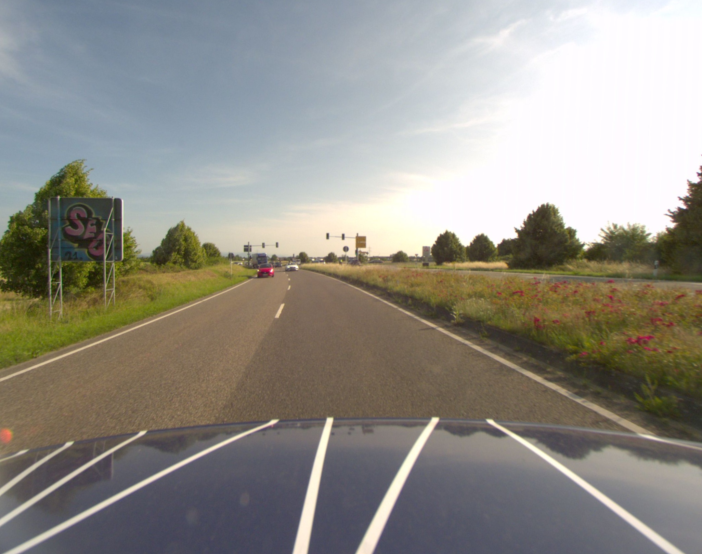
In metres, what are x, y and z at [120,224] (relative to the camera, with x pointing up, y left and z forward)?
(1.90, 8.40, 10.68)

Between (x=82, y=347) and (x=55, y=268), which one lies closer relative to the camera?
(x=82, y=347)

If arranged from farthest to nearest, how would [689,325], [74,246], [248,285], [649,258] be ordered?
1. [649,258]
2. [248,285]
3. [74,246]
4. [689,325]

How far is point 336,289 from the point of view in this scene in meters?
17.5

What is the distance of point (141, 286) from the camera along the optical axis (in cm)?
1388

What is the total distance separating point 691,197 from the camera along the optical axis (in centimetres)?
2153

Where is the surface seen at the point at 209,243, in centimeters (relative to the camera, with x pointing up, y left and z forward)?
(849, 3583, 7589)

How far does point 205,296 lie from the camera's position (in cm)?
1521

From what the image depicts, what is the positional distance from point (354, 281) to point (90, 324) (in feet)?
47.6

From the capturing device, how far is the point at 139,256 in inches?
593

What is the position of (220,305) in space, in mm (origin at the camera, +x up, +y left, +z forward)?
(-1163, 5429, 12579)

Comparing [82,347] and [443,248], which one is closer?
[82,347]

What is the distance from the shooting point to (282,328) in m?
7.85

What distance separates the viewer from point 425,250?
49.9 m

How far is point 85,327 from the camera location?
28.0ft

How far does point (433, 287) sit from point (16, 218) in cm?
1711

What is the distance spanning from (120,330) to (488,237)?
7985 centimetres

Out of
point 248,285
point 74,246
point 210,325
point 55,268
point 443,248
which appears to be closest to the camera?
point 210,325

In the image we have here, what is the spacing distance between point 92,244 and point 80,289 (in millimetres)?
3438

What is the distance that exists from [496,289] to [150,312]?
37.3ft

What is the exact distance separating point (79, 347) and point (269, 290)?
12.1 metres

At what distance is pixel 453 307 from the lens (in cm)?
802

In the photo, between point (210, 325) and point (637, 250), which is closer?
point (210, 325)
